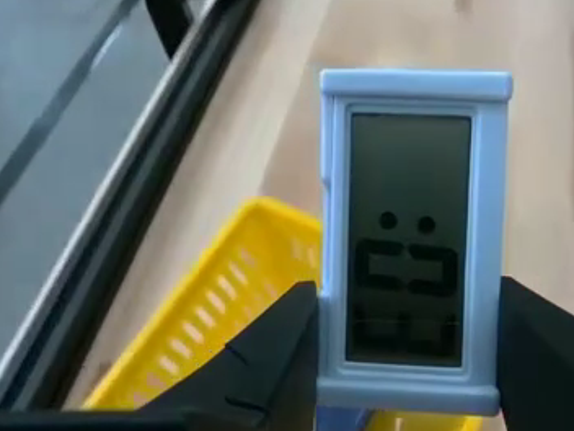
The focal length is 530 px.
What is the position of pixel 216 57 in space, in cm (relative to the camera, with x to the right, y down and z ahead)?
(-4.3, -9.9, 33.8)

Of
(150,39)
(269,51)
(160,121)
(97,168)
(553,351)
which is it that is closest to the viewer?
(553,351)

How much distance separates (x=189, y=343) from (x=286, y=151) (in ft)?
0.43

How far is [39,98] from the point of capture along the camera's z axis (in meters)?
1.81

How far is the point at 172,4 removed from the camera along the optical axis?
0.37 metres

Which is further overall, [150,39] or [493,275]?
[150,39]

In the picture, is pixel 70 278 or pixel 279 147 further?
pixel 279 147

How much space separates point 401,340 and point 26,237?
156.5cm

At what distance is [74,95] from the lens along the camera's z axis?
1784 mm

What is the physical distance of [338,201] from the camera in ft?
0.30

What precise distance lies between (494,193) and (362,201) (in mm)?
22

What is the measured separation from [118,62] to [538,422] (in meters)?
1.93

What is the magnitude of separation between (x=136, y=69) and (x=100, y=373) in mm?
1692

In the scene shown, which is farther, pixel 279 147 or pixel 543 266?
pixel 279 147

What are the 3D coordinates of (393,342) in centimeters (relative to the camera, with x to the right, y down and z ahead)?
(1.8, 2.2, 8.9)

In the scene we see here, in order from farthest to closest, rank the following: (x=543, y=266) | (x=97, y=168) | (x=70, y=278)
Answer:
(x=97, y=168)
(x=70, y=278)
(x=543, y=266)

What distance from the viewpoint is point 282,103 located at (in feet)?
1.05

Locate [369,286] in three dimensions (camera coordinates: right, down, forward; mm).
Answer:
(14, 12, 90)

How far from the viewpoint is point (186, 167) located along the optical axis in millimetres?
307

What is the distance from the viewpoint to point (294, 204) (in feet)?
0.91

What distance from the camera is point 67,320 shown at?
24.7 cm

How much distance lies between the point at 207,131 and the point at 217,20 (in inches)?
3.33

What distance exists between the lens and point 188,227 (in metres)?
0.28
